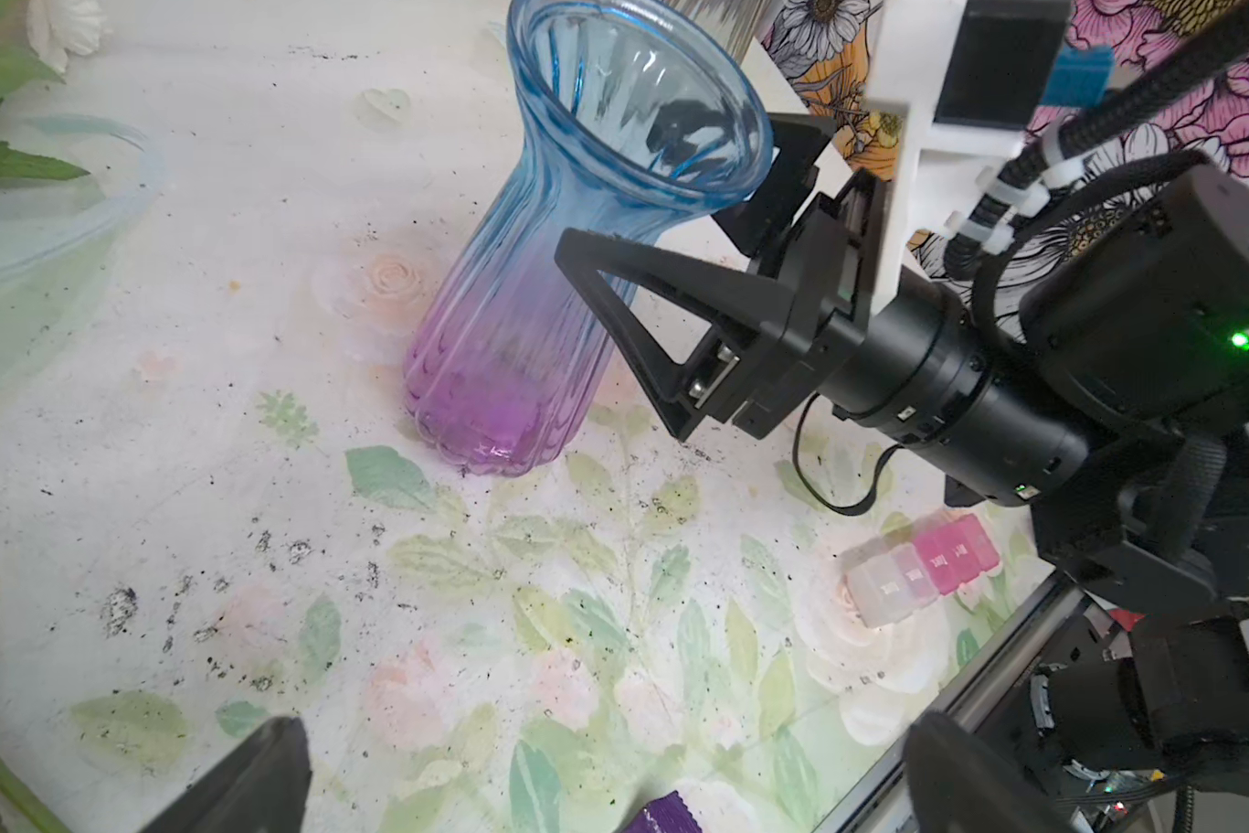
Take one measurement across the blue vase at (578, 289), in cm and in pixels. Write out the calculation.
Physical size ≈ 21.8 cm
Edge pixels: (525, 471), (663, 6)
Apparent size = sqrt((663 - 525)^2 + (471 - 6)^2) = 485 px
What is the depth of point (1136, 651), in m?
0.38
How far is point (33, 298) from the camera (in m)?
0.30
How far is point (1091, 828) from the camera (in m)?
0.43
